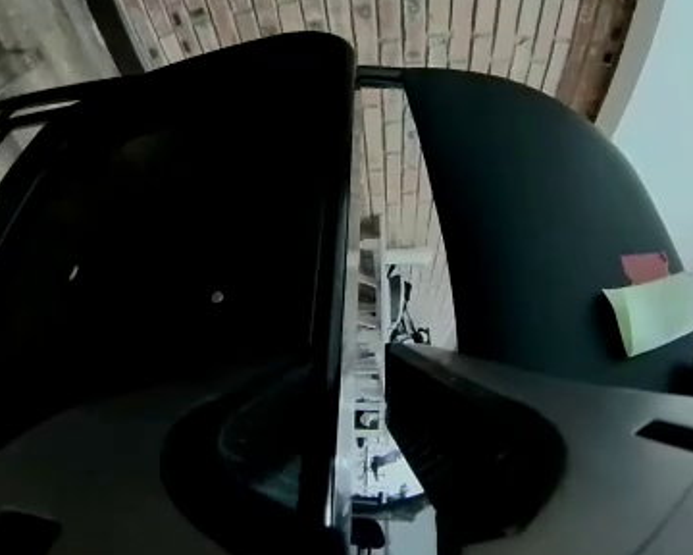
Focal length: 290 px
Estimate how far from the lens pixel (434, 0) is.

From the lens, pixel (434, 0) is about 17.2 in away.

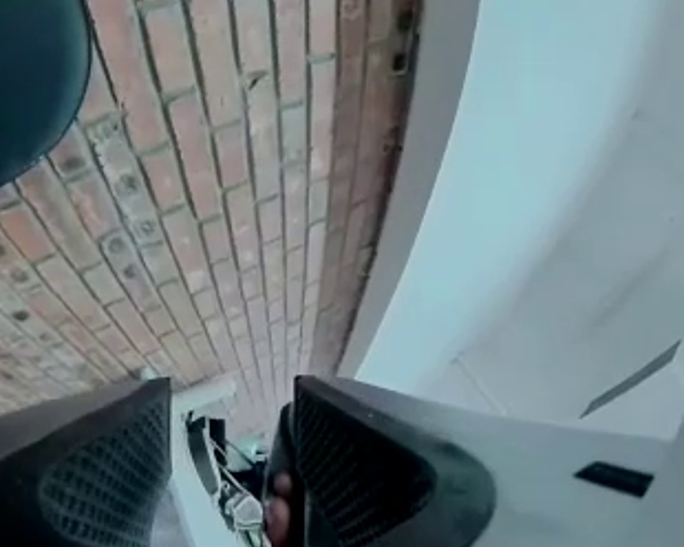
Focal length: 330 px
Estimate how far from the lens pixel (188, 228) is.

From the lens, pixel (188, 228) is about 21.0 in away.

